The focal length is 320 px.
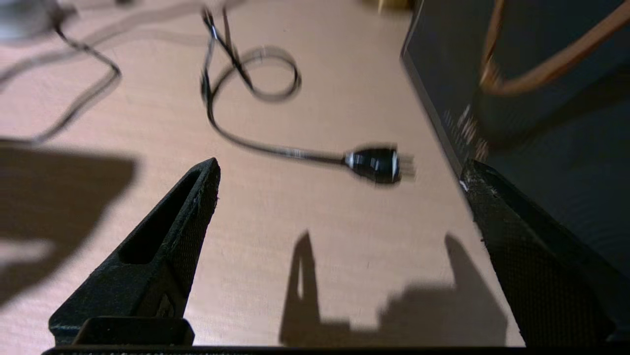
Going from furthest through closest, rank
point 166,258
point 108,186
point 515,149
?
point 108,186 > point 515,149 > point 166,258

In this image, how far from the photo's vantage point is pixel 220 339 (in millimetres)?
200

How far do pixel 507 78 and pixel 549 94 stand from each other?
32 millimetres

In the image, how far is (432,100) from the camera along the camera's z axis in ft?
1.000

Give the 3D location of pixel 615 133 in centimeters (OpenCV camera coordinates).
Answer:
(14.0, -2.1, 14.6)

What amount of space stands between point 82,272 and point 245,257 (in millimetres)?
108

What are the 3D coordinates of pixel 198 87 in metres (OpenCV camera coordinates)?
(-0.117, -0.090, 0.317)

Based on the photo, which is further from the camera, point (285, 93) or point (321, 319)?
point (285, 93)

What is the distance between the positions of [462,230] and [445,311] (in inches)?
2.66

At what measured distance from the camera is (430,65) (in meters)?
0.303

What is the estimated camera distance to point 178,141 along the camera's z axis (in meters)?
0.279

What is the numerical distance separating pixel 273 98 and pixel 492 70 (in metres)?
0.196

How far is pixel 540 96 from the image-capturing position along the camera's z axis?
183 millimetres

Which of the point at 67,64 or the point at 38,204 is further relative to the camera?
the point at 67,64

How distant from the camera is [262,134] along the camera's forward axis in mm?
291

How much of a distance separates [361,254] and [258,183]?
0.100 meters

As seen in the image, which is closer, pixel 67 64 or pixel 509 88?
pixel 509 88

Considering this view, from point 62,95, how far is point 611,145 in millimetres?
412

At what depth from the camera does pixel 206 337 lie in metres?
0.200

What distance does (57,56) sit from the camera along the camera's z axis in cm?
32.7

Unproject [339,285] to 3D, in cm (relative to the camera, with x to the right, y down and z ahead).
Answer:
(1.7, 7.6, 22.4)

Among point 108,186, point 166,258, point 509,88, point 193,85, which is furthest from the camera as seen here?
point 193,85

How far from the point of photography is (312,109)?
1.025 feet
